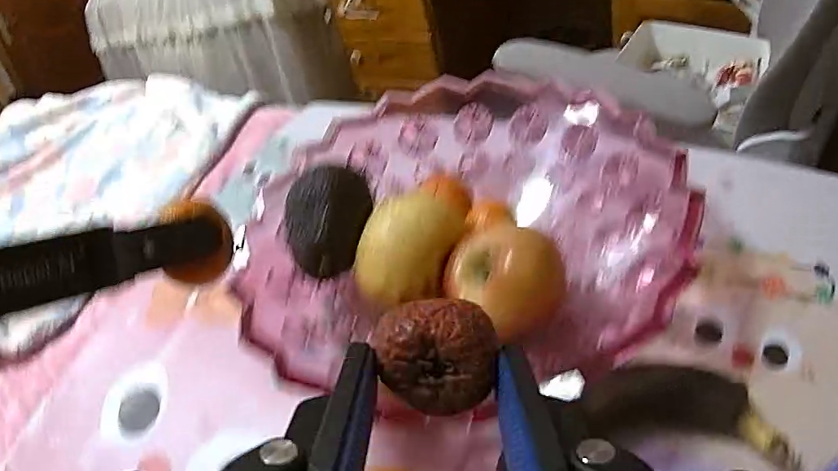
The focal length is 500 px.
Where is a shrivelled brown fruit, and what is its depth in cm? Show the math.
Pixel: (433, 355)
Edge pixels: (424, 299), (452, 415)
Span in pixels = √((452 - 424)² + (415 - 299)²) = 119 px
Actual span ≈ 3.0 cm
Distance = focal length × actual span / span in pixels = 500 × 3.0 / 119 = 12.6 cm
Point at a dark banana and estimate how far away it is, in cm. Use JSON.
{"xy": [669, 393], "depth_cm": 21.2}
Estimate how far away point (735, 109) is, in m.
0.620
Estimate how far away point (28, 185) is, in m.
0.933
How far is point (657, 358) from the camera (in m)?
0.256
